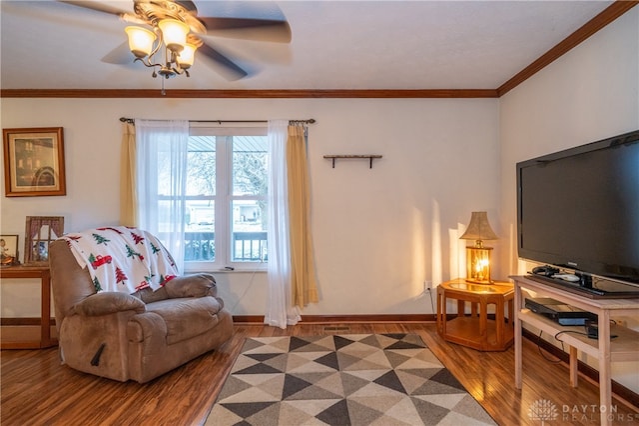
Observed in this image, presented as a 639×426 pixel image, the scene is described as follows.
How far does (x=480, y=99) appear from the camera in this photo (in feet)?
11.5

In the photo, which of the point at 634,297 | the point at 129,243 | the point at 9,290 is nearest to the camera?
the point at 634,297

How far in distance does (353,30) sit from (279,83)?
3.84ft

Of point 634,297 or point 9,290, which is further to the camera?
point 9,290

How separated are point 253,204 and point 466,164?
95.2 inches

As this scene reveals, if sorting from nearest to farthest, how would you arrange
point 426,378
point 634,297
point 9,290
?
point 634,297 < point 426,378 < point 9,290

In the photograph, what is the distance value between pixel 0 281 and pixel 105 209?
1331 millimetres

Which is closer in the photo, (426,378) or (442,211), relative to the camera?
(426,378)

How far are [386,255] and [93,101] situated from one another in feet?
11.9

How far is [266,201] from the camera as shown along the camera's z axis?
138 inches

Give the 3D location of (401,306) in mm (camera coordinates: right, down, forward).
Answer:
(908, 1029, 3482)

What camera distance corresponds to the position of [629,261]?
1661 mm

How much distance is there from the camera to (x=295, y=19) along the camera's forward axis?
215cm

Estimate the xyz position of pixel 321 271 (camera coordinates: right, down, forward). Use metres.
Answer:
(0.03, 0.64, 3.48)

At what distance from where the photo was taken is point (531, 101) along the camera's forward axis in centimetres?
295

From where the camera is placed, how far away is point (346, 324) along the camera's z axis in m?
3.41

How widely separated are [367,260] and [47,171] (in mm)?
3621

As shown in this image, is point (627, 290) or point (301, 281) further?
point (301, 281)

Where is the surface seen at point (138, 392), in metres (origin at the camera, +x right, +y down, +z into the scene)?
(-1.23, 1.22, 2.15)

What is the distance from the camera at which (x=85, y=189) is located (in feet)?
11.3

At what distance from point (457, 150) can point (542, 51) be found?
3.76 ft

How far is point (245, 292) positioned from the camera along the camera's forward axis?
3465 millimetres

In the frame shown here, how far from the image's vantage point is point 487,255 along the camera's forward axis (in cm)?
299
